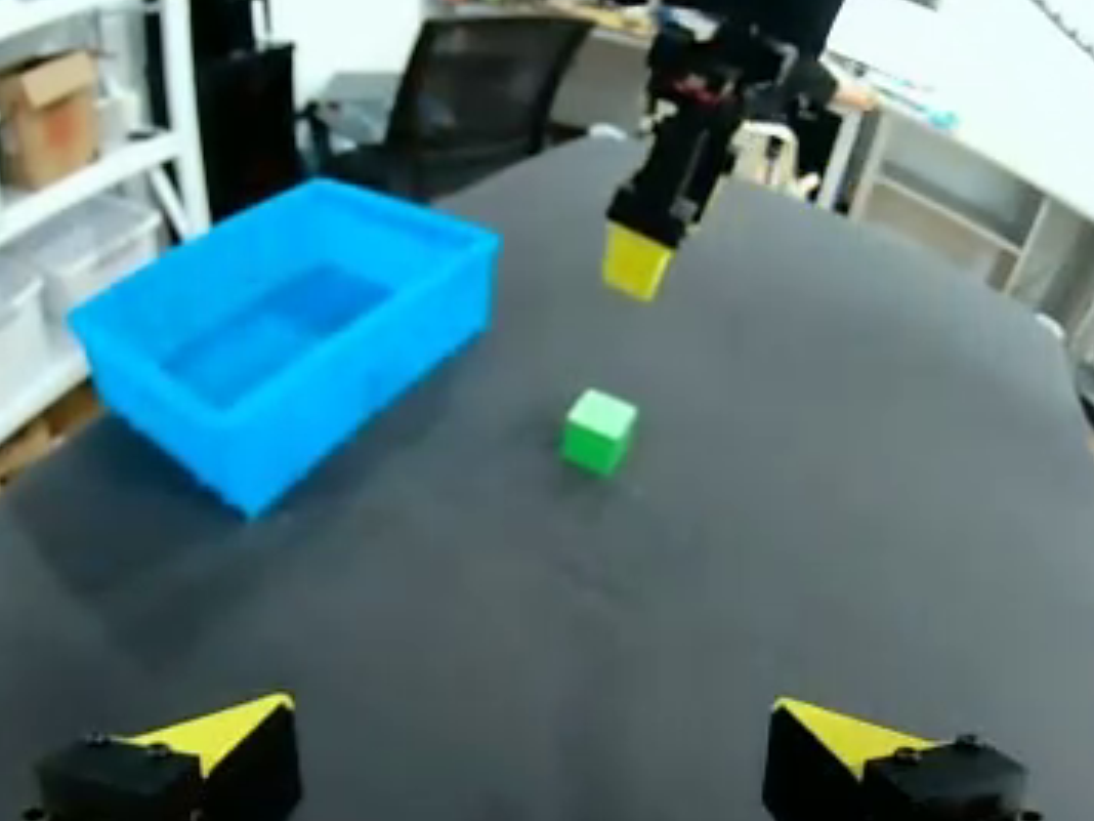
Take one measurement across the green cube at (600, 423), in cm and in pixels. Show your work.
Actual size ≈ 4.3 cm
Opposite edges: (585, 469), (609, 397)
Apparent size = √((609 - 585)² + (469 - 397)²) = 76 px
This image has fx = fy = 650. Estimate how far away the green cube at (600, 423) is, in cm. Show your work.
Distance from the camera = focal length · actual size / apparent size = 650 · 4.3 / 76 = 36.8 cm
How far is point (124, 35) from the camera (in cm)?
120.3
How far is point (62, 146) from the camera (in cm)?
93.3
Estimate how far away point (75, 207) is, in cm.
125.3
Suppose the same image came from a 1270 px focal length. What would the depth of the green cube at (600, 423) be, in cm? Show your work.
Distance from the camera = focal length · actual size / apparent size = 1270 · 4.3 / 76 = 71.9 cm
